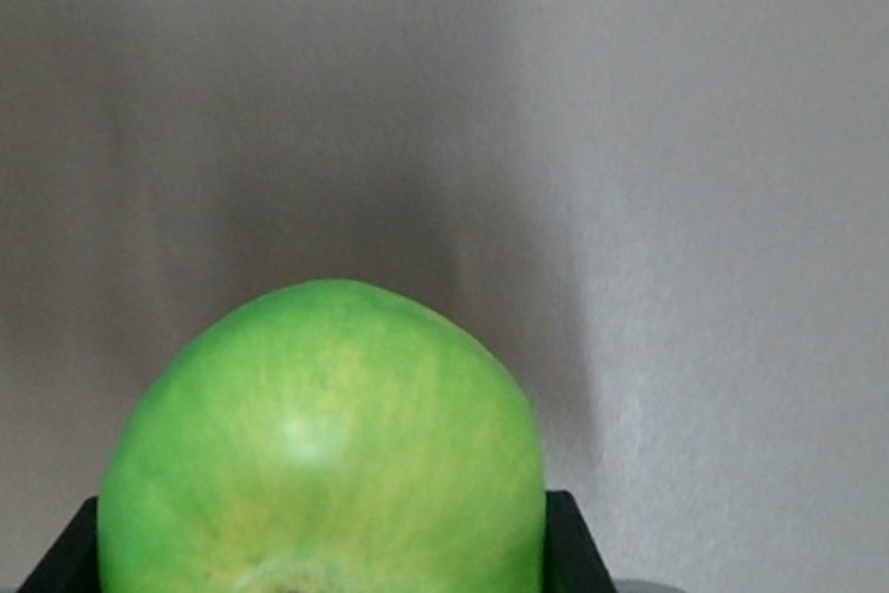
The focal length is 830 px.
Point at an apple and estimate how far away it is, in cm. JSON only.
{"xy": [321, 501], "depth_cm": 11.0}
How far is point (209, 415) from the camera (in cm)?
11.6
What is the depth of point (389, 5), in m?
0.209
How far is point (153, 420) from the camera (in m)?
0.122
